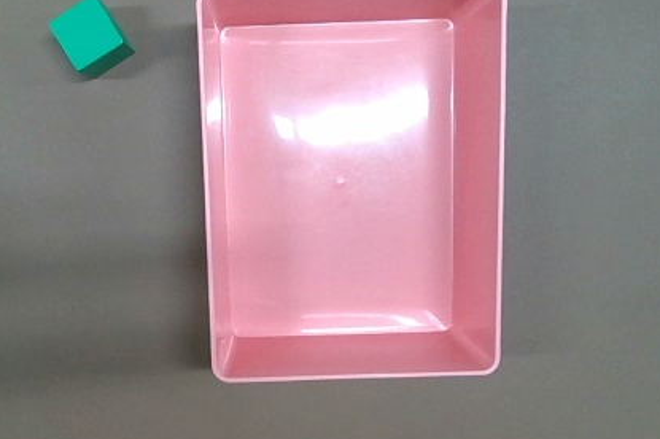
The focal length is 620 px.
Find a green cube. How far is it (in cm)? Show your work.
Location: (93, 40)
Edges: (67, 53), (114, 22)
Size in the image = √((114 − 67)² + (53 − 22)²) = 56 px
Real size ≈ 5.0 cm
Depth = focal length × real size ÷ size in the image = 620 × 5.0 ÷ 56 = 55.4 cm
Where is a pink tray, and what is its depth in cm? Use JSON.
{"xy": [353, 94], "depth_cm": 57.8}
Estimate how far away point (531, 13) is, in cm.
56.5
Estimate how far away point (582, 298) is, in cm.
60.2
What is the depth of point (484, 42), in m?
0.502
